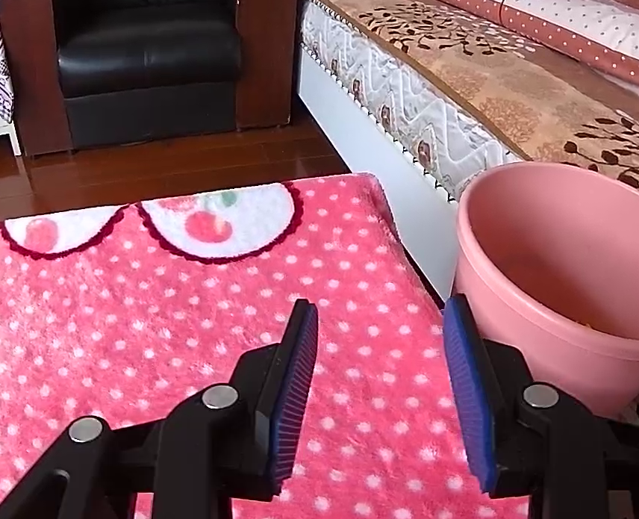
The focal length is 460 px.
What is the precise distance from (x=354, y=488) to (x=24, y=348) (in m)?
0.209

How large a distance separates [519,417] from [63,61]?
1.382 meters

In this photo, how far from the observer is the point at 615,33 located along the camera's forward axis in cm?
56.3

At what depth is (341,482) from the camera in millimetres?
207

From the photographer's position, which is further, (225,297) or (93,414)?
(225,297)

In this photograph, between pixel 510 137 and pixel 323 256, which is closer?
pixel 323 256

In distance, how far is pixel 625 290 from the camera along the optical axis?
38.0cm

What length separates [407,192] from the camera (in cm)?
85.8

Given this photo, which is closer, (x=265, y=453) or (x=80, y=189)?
(x=265, y=453)

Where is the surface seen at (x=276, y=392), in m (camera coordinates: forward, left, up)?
(0.085, 0.009, -0.025)

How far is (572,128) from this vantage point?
491mm

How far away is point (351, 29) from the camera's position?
0.939 m

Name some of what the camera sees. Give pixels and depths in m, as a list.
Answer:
- bed (563,87): 0.580 m
- pink dotted blanket (117,321): 0.268 m
- pink bucket (587,291): 0.421 m
- black armchair (147,28): 1.167 m

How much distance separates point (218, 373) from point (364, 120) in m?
0.834

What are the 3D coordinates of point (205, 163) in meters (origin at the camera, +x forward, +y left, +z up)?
(1.300, 0.338, 0.270)

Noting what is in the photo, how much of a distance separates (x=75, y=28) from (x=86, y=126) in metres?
0.313

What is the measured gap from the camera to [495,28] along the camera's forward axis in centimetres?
81.0

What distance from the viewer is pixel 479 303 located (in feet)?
0.971
